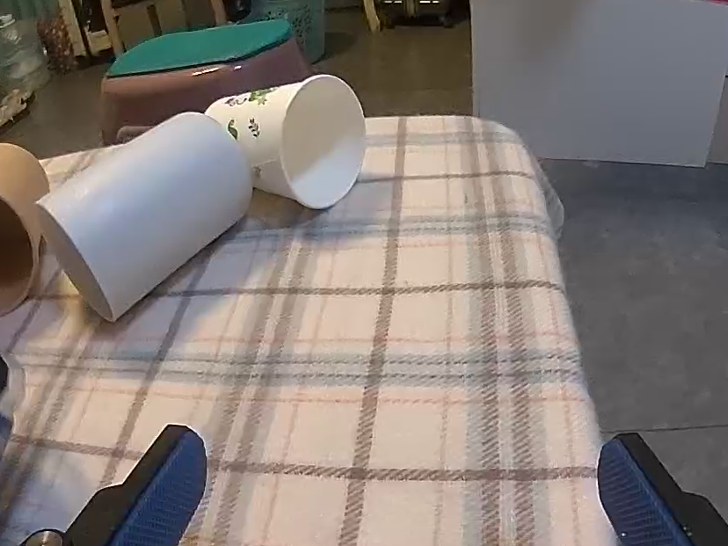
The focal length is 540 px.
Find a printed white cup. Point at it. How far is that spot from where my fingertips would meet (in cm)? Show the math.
Where the fingertips would meet: pixel (408, 434), depth ~ 12.9 cm
Printed white cup: pixel (299, 136), depth ~ 26.5 cm
Ahead = object depth - fingertip depth = 26.5 - 12.9 = 13.6 cm
Right of the fingertips ~ -5.4 cm
Down from the fingertips ~ -11.2 cm
Straight-line distance = sqrt(ahead**2 + right**2 + down**2) = sqrt(13.6**2 + (-5.4)**2 + (-11.2)**2) = 18.4 cm
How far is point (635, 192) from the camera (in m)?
1.172
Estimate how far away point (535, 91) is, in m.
1.159
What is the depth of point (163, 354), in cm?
22.8
